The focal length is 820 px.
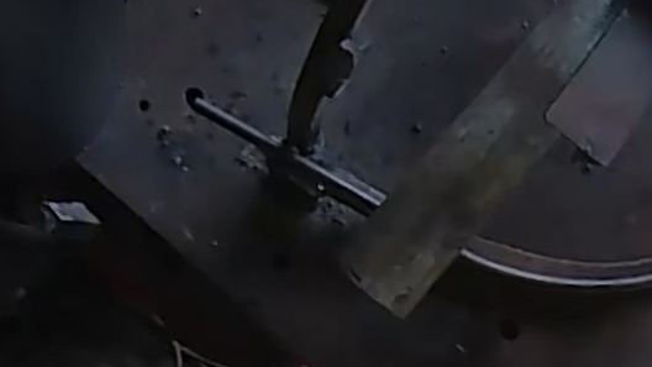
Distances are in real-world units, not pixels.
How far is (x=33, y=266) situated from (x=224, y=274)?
830 mm

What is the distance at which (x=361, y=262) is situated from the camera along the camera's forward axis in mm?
280

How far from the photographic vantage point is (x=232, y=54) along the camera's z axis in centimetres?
35.3

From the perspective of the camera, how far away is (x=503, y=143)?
276 millimetres

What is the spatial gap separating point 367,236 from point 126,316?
924mm

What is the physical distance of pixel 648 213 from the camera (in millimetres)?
331

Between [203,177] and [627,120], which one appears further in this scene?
[203,177]

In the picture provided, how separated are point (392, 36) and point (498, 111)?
3.32 inches

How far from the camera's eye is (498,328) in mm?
335

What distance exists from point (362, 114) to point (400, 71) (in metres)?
0.025

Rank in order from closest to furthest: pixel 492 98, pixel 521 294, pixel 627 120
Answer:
pixel 627 120
pixel 492 98
pixel 521 294

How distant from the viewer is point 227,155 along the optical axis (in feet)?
1.139

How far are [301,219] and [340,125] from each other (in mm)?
42

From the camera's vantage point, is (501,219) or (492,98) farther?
(501,219)

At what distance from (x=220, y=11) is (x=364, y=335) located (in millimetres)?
149

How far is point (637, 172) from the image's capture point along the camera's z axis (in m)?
0.333

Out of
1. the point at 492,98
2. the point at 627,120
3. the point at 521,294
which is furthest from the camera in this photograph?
the point at 521,294

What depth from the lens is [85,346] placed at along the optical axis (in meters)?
1.155

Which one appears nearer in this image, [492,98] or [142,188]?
[492,98]

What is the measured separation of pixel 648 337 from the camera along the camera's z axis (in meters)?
0.325

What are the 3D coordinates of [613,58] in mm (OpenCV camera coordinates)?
(88, -38, 243)

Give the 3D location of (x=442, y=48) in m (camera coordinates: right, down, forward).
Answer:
(0.050, -0.058, 0.347)

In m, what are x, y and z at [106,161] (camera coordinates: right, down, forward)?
(-0.090, -0.009, 0.350)
